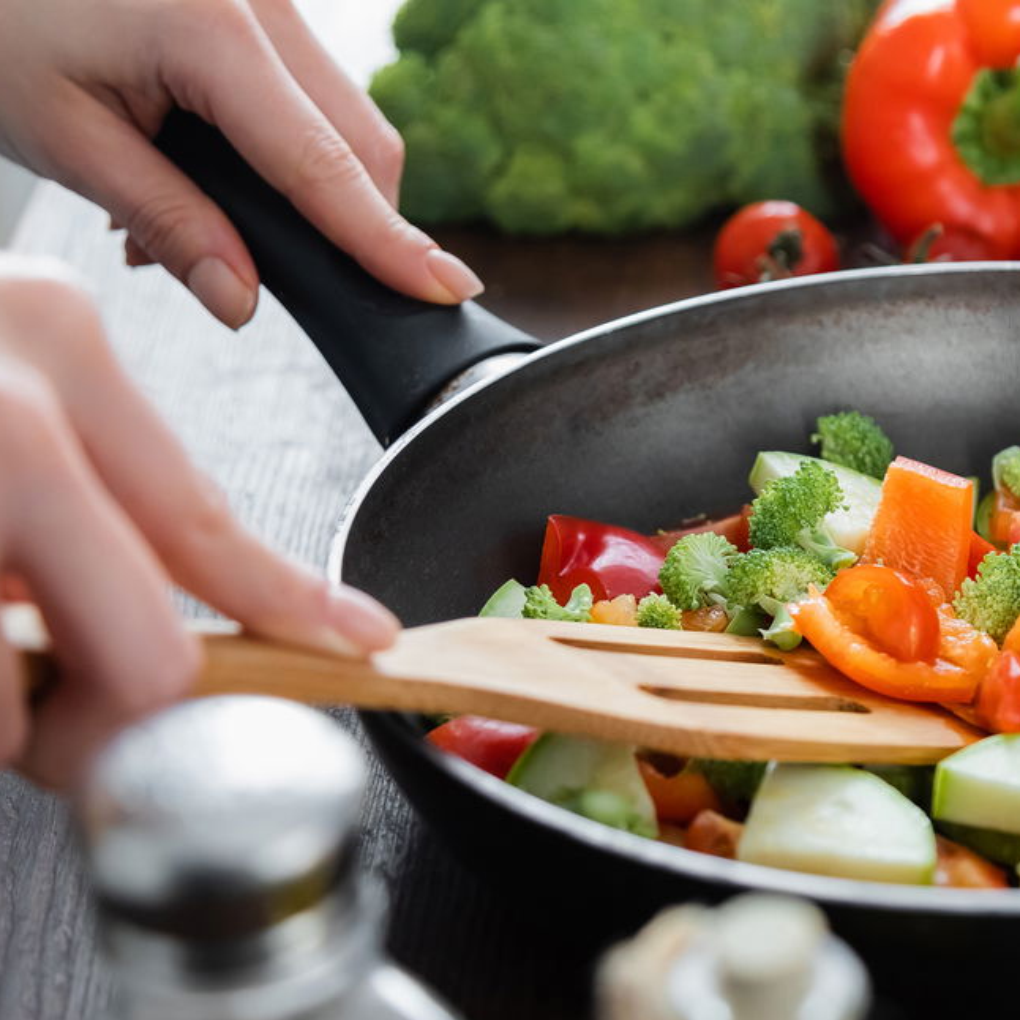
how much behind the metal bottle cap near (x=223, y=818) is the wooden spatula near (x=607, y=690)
Around 14.6 centimeters.
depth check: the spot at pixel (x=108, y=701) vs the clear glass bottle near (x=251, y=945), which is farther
The spot at pixel (x=108, y=701).
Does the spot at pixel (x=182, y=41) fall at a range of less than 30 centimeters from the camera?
No.
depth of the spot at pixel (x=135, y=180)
Around 65.6 centimeters.
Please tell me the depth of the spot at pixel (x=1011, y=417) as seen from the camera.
Around 68.4 centimeters.
